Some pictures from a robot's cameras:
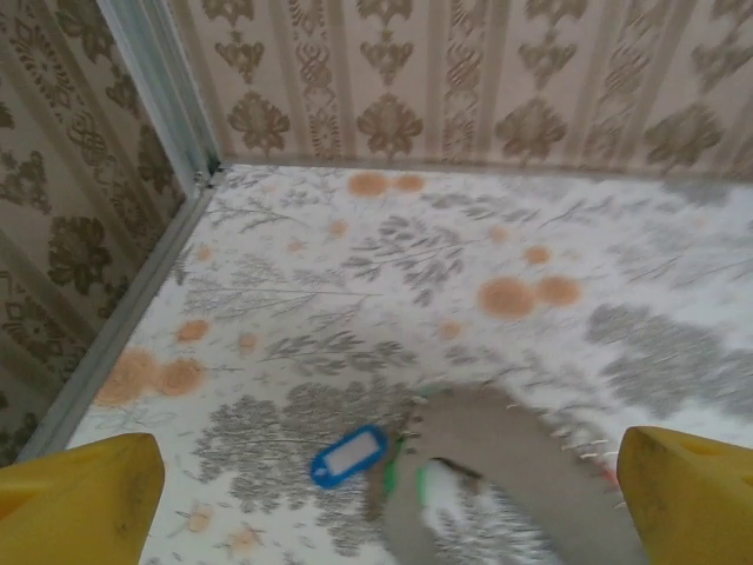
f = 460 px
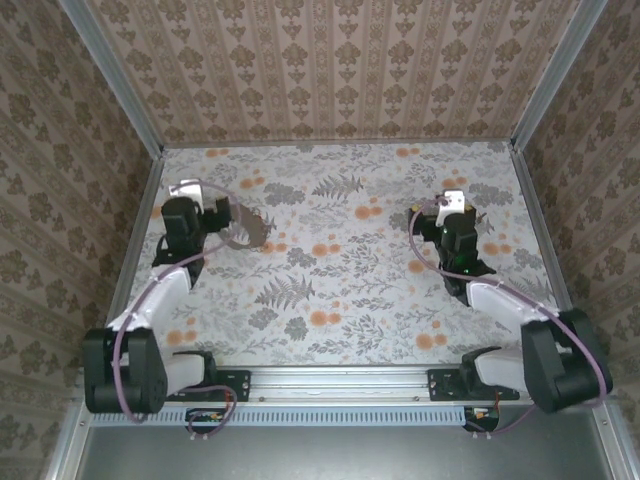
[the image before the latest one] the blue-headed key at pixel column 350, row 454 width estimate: 0.9 inches
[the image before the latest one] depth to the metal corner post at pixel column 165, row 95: 17.7 inches
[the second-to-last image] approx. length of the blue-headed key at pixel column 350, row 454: 2.0 inches
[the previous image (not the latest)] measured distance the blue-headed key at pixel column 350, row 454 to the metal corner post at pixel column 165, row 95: 15.4 inches
